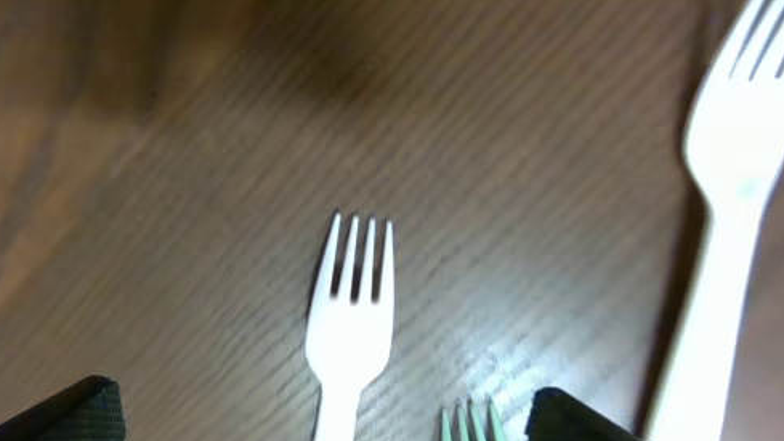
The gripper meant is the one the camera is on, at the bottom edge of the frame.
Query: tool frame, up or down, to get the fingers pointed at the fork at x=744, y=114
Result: up
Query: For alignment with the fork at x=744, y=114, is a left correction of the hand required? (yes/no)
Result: no
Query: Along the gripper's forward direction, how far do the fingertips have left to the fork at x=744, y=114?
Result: 71 mm
